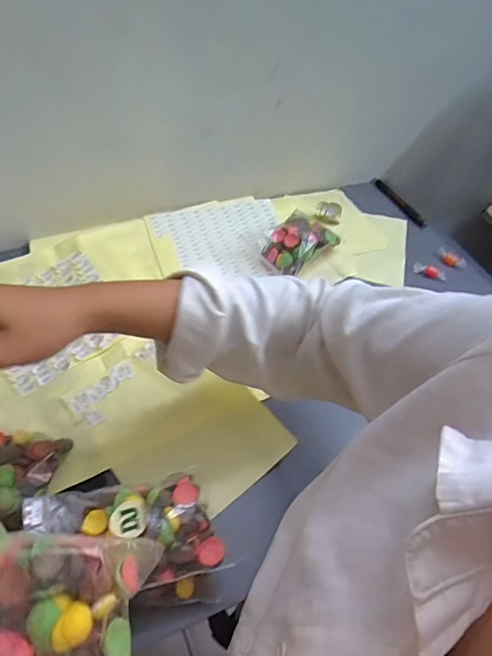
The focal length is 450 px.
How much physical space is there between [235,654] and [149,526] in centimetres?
12.0

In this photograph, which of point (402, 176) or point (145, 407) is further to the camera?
point (402, 176)

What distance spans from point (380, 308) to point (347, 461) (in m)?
0.113

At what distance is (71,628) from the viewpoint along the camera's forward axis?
21.1cm

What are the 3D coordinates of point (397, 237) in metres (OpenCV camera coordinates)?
(0.230, -0.137, 0.692)

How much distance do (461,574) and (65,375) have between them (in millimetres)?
415

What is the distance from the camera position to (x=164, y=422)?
18.08 inches

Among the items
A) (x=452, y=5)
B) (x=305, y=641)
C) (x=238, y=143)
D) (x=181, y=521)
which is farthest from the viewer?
(x=238, y=143)

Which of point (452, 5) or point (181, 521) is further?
point (452, 5)

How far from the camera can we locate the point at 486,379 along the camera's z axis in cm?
23.7

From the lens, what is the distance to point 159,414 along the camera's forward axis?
1.508ft

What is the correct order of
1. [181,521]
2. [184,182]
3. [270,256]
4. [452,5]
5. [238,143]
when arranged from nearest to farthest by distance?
1. [181,521]
2. [452,5]
3. [270,256]
4. [238,143]
5. [184,182]

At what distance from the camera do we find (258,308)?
0.354 m

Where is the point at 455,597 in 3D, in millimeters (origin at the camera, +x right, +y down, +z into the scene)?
(87, 112, 184)

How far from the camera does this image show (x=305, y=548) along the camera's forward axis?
0.290 meters

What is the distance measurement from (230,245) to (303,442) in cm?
31.5

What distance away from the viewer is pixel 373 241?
2.205 feet

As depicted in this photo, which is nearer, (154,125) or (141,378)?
(141,378)

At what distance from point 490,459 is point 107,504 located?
0.282 meters

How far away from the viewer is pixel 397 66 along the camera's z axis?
569 millimetres

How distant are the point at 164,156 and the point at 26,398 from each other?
542 millimetres

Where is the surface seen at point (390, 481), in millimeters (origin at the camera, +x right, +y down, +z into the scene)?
(86, 91, 263)

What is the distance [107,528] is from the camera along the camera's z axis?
340 mm
